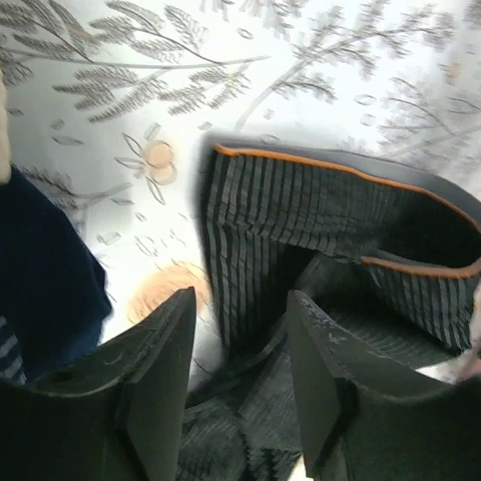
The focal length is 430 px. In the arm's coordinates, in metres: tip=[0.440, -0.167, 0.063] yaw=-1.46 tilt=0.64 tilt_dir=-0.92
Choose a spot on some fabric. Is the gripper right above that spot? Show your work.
Fabric: at (345, 227)
Going straight down, the gripper lands at: (176, 235)
Gap right in the image ≈ 0.079 m
Gap up in the image ≈ -0.011 m
Image right, in the arm's axes = (cos(yaw), sin(yaw)) = (cos(-1.46), sin(-1.46)) = (0.111, -0.994)
Image up, in the arm's axes = (-sin(yaw), cos(yaw)) = (0.994, 0.111)
Move = gap right × image right + gap up × image up = 0.079 × (0.111, -0.994) + (-0.011) × (0.994, 0.111) = (-0.002, -0.080) m
Target = tip + move = (0.440, -0.167) + (-0.002, -0.080) = (0.438, -0.247) m
Length of the move = √((-0.002)² + (-0.080)²) = 0.080 m
Lined up (within 0.02 m)? 0.080 ≥ 0.02, so no
